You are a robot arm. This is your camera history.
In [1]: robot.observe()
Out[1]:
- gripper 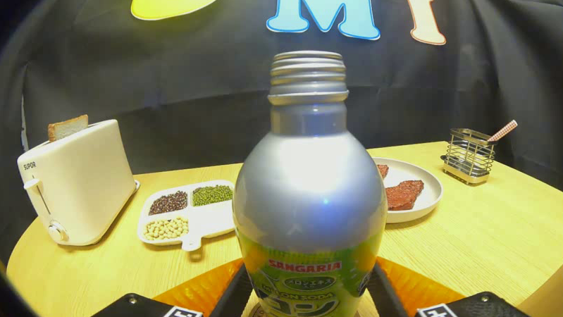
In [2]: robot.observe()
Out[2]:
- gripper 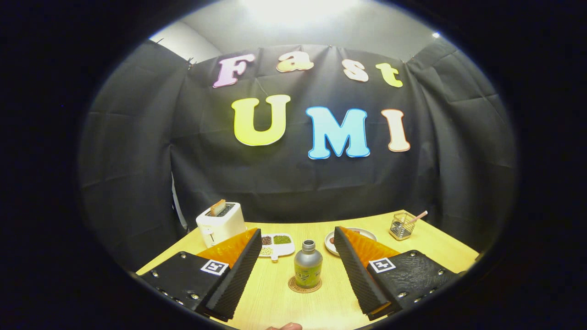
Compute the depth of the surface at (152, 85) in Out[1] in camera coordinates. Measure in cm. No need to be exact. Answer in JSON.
{"value_cm": 46}

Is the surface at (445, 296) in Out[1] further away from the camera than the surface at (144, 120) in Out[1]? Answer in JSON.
{"value": false}

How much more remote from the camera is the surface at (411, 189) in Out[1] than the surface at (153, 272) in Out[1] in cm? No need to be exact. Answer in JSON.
{"value_cm": 10}

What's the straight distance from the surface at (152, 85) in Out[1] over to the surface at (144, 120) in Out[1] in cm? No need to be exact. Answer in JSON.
{"value_cm": 10}

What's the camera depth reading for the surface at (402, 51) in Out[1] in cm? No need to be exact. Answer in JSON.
{"value_cm": 56}

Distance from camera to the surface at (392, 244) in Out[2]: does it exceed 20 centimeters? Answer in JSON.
{"value": true}

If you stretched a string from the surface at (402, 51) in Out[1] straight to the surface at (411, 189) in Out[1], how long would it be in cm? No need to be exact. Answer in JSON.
{"value_cm": 54}

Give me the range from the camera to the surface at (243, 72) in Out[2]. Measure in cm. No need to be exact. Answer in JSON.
{"value_cm": 68}

